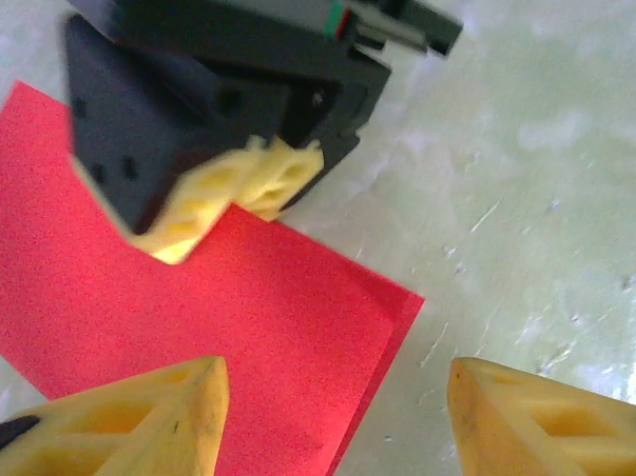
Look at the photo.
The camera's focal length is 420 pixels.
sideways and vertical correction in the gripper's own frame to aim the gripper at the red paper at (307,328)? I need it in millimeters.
left 10mm; down 21mm
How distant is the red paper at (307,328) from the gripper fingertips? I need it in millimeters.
roughly 38mm
